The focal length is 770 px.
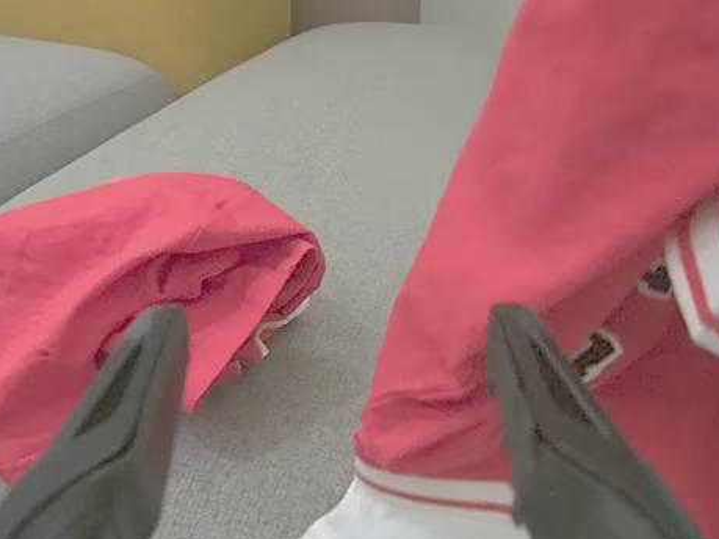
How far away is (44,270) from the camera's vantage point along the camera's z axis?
35.7 cm

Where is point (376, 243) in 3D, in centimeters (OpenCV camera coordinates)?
(1.2, -2.0, 55.1)

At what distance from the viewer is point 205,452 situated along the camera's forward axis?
1.244 feet

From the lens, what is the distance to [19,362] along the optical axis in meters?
0.34

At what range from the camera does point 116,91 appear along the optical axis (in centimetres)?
95.6

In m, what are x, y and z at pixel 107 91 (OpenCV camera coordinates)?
(-0.314, -0.222, 0.939)

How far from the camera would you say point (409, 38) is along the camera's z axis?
111.4cm

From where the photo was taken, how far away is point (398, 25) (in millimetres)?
1192

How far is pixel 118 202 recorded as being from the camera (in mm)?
362

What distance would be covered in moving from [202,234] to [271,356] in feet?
0.35

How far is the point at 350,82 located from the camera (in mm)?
911

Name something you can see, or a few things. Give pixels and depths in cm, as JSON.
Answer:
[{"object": "grey-green seat", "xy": [332, 105], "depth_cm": 83.0}]
